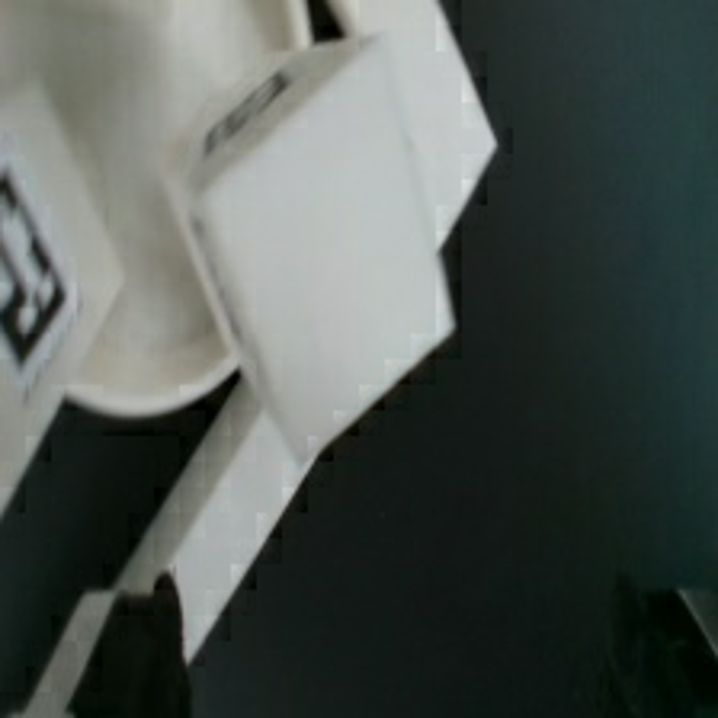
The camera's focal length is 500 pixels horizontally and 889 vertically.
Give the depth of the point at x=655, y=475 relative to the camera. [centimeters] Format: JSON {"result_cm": 25}
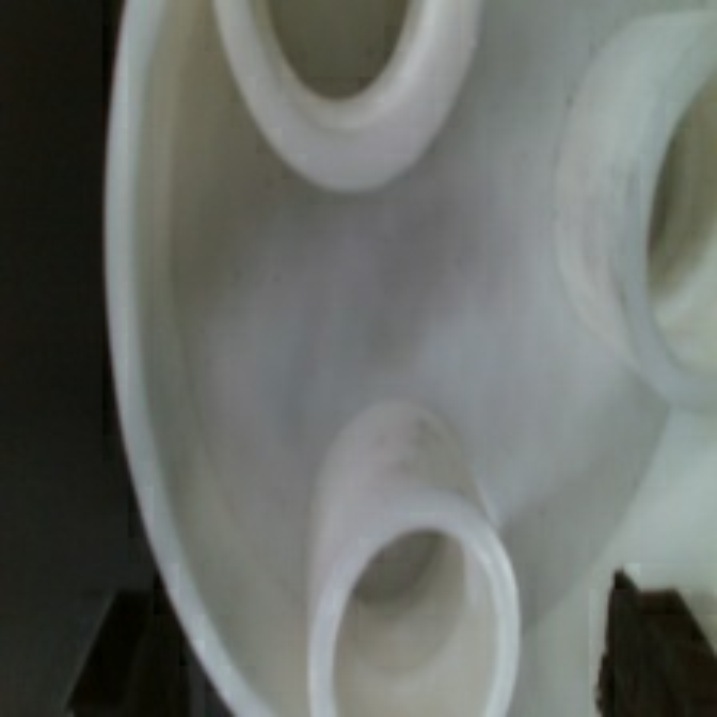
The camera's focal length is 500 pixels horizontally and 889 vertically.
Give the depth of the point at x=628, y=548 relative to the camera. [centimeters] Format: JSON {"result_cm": 12}
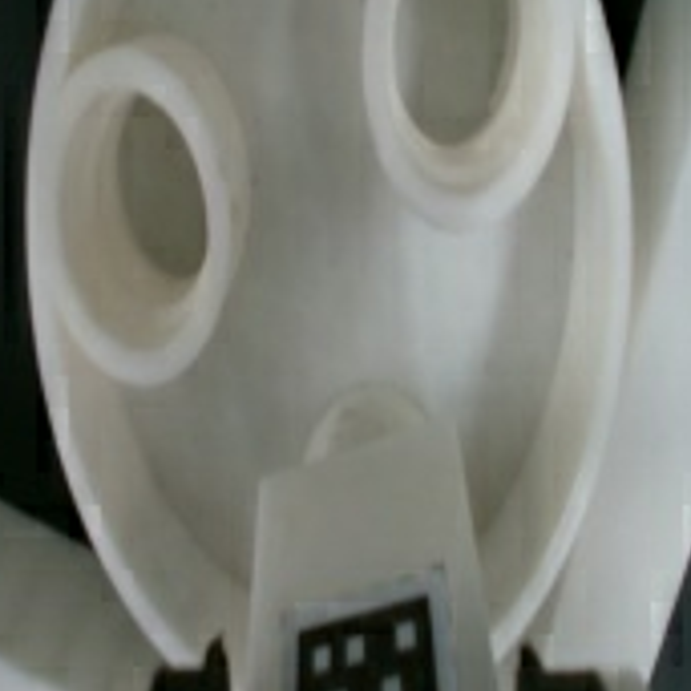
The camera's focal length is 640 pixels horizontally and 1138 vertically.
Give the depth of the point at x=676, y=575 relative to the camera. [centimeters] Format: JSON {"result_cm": 12}
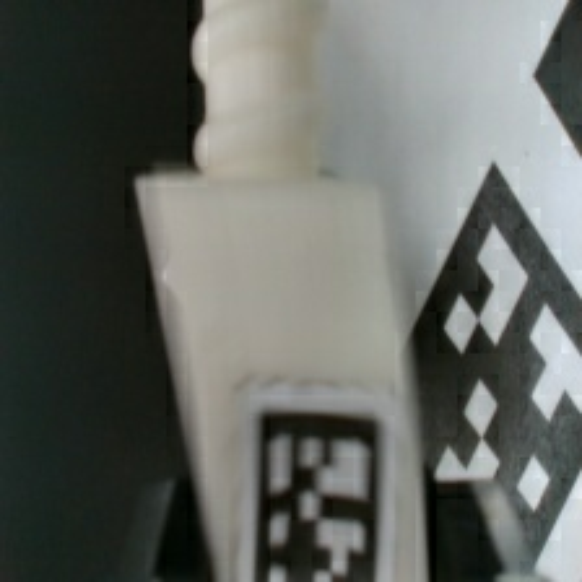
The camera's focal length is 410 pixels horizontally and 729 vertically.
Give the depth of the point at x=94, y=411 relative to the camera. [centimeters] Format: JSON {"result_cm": 10}
